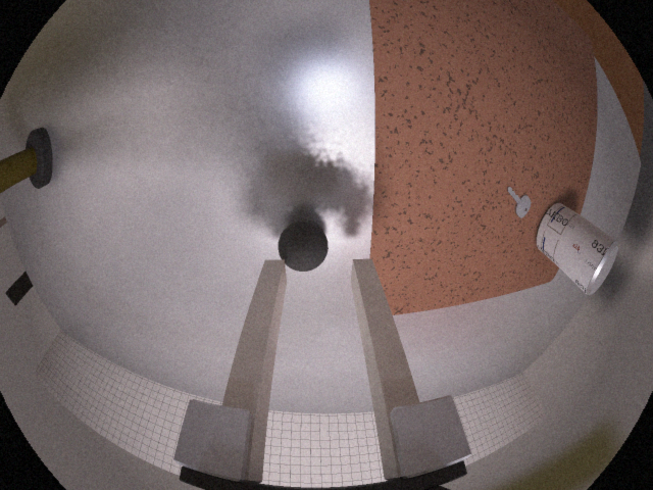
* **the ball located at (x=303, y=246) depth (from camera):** 0.155 metres
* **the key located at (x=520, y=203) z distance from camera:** 0.177 metres
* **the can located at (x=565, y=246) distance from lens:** 0.148 metres
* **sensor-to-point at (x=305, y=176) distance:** 0.166 metres
